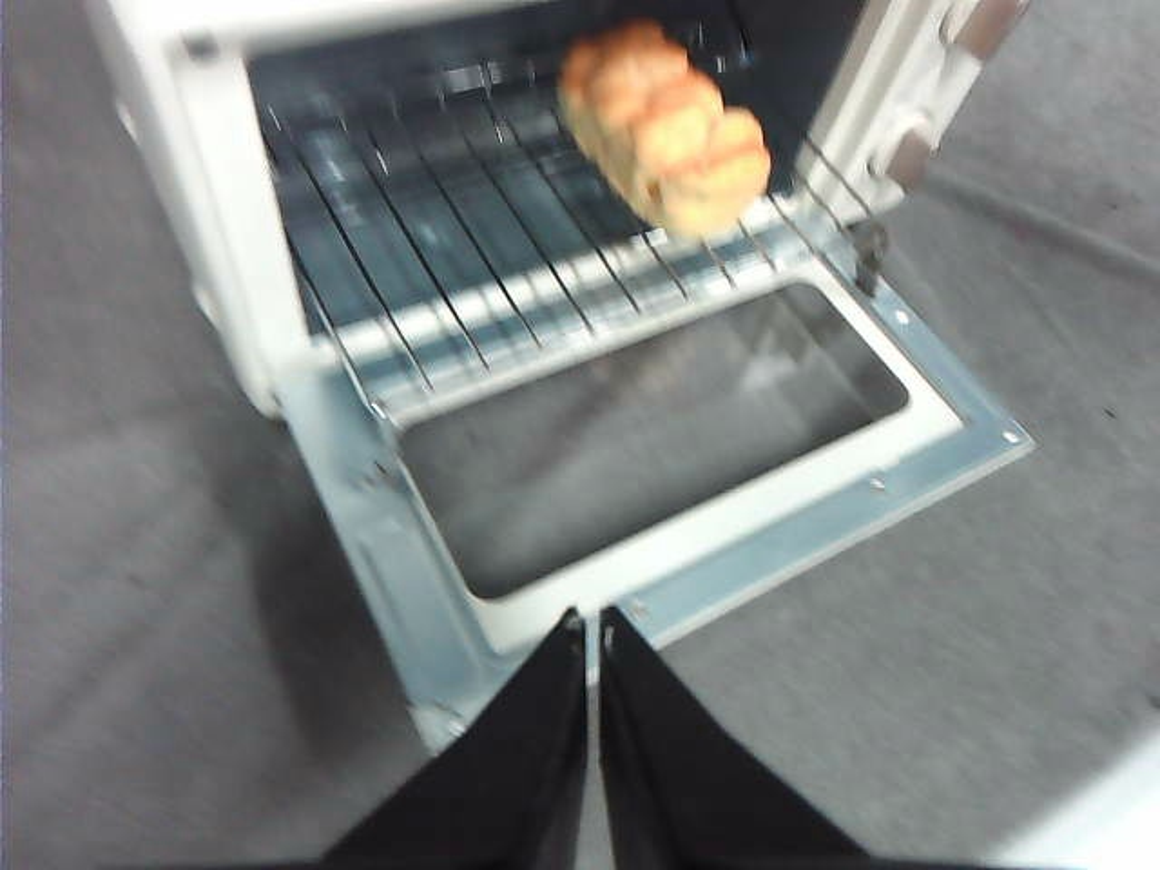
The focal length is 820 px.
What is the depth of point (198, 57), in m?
0.205
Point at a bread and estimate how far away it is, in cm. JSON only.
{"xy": [669, 127], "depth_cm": 33.3}
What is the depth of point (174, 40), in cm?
19.9
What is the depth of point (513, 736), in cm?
8.4
